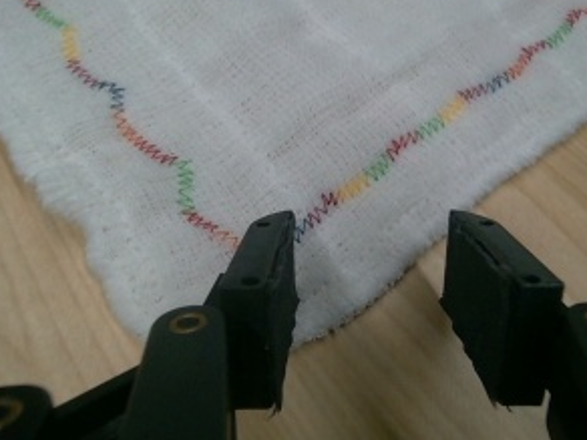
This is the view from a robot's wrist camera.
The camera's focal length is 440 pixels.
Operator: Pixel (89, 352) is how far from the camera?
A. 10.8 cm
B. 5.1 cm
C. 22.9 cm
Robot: A
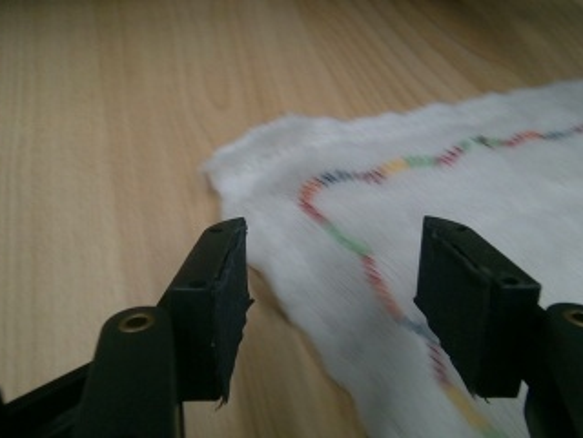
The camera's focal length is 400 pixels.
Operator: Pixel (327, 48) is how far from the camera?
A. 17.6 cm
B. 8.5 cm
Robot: A
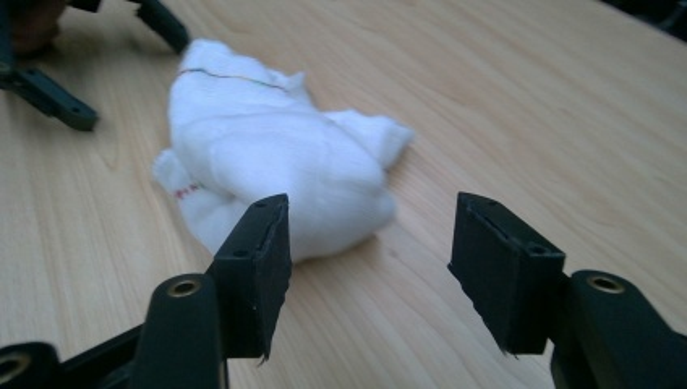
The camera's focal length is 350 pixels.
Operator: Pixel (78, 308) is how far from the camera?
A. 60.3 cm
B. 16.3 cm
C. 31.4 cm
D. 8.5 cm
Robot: B
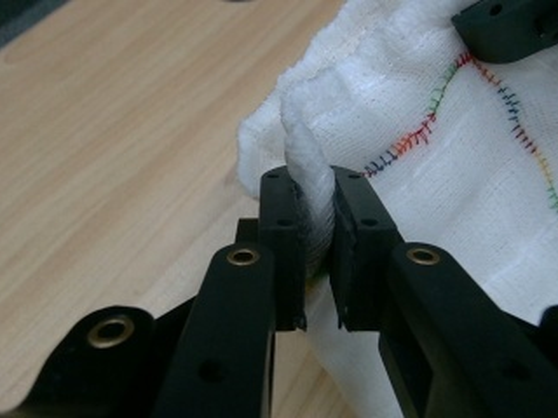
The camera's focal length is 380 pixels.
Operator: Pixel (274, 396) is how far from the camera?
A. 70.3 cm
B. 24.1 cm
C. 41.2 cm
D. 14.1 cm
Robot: D
